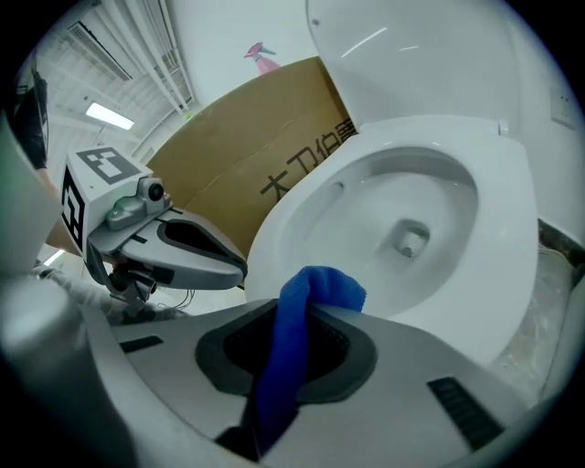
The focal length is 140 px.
- Where along the depth axis is the cloth near column 320, row 285, counting from the camera? Roughly is fine. Use a full sentence.
- In camera coordinates, the cloth near column 320, row 285 has a depth of 10 cm.
- Depth of the surface at column 221, row 204 from the viewer? Roughly is fine. Use a full sentence.
- The depth of the surface at column 221, row 204 is 28 cm.
- How much greater is the camera distance to the surface at column 255, row 157 than to the surface at column 315, row 271? Roughly is fine. Use a full sentence.
- Seen from the camera, the surface at column 255, row 157 lies further off than the surface at column 315, row 271 by about 17 cm.
